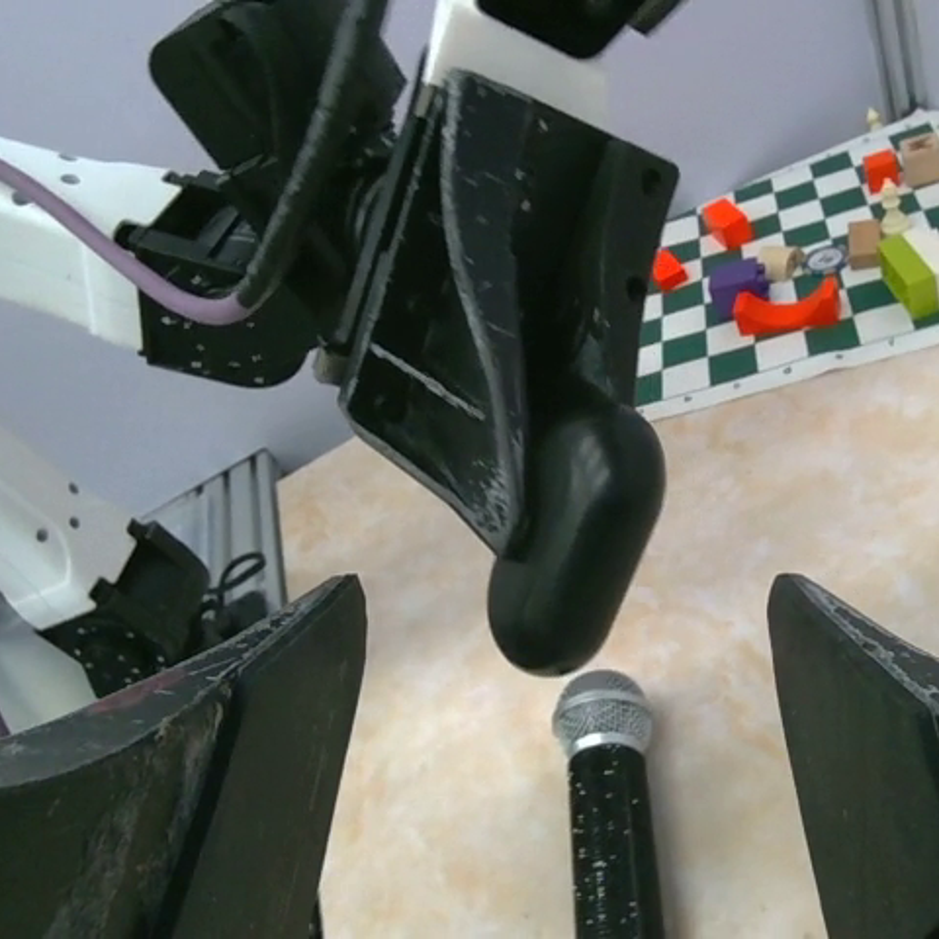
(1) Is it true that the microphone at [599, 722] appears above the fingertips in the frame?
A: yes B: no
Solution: B: no
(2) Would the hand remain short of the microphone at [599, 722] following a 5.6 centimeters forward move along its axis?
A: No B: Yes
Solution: B: Yes
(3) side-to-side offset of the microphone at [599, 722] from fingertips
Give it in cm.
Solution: right by 0.8 centimeters
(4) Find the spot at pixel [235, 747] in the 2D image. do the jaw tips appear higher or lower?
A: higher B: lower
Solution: A: higher
